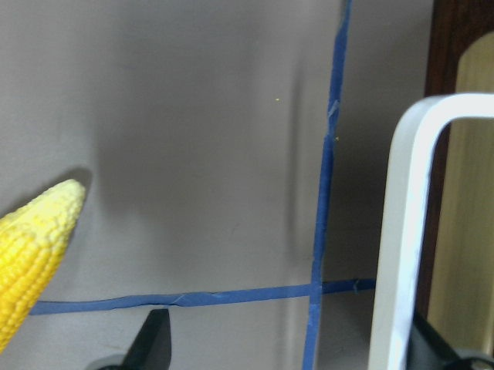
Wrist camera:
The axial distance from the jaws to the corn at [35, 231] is 3 cm.
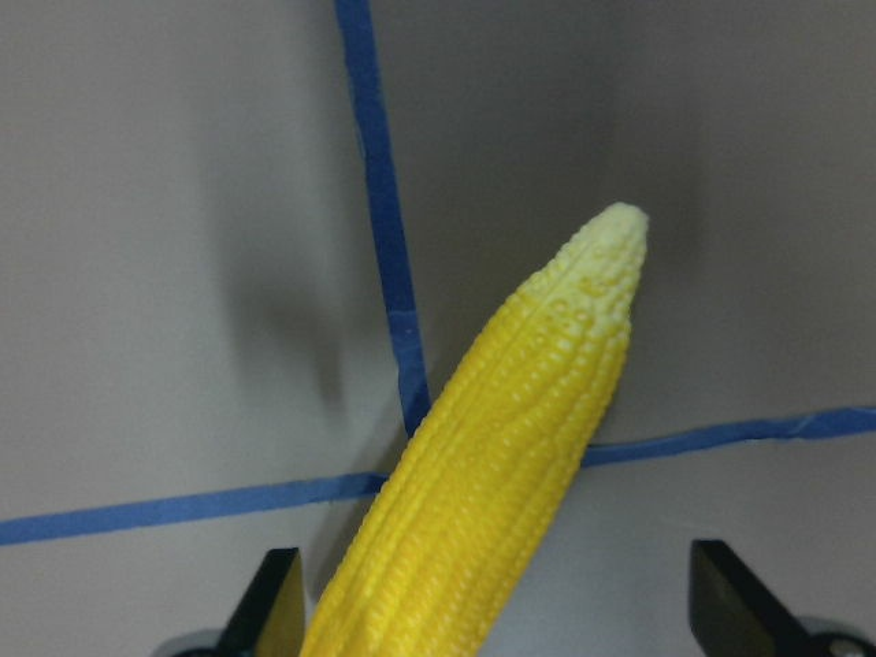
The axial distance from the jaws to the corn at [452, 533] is 2 cm.
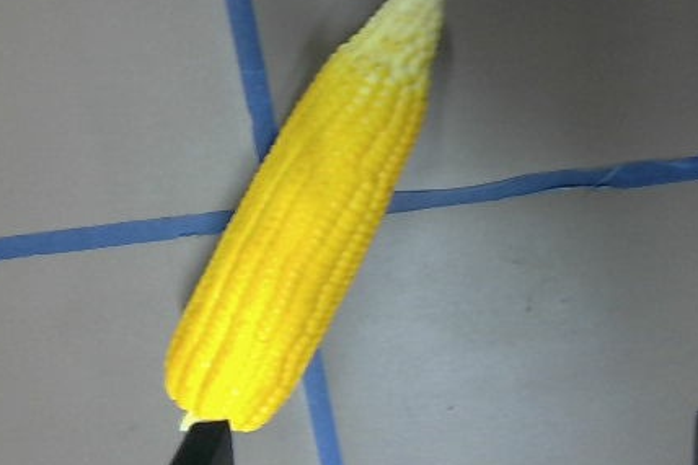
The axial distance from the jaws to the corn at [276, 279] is 11 cm.
